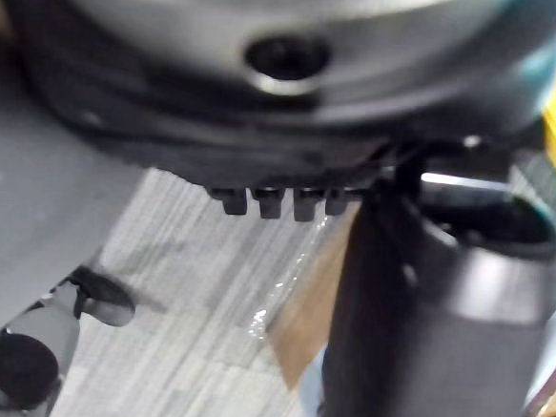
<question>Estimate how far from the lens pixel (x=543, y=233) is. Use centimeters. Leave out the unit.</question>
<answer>4.3</answer>
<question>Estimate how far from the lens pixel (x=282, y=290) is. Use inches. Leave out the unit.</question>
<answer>33.5</answer>
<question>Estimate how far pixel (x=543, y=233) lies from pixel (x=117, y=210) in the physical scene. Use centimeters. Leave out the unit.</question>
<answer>12.6</answer>
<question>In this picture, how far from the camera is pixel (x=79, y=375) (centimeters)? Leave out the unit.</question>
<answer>73.3</answer>
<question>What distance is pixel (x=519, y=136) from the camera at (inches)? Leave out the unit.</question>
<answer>1.8</answer>
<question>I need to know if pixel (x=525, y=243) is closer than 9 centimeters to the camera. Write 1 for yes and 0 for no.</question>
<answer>1</answer>
